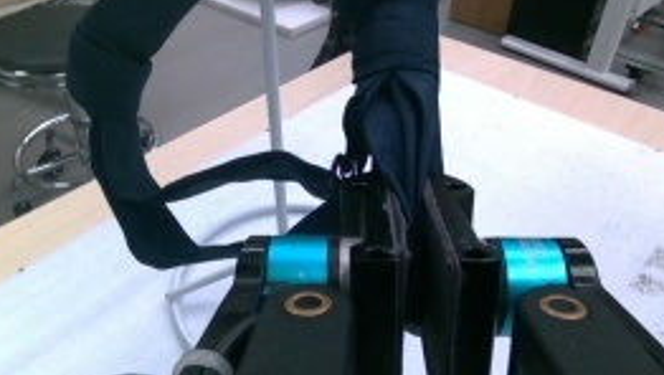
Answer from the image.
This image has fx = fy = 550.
Determine whether the spot at pixel <39, 69> is positioned at a distance of less than 200 centimetres from the camera. Answer yes or no.
=> yes
What depth does the camera see the spot at pixel <533, 36> at, in centimeters? Spell it out.
=> two hundred nine centimetres
Say whether the dark navy fabric strap located at <394, 67> is located less than 21 centimetres from the camera that shot this. Answer yes or no.
=> yes
is the spot at pixel <46, 282> more distant from the lens than the spot at pixel <310, 247>
Answer yes or no.
=> yes
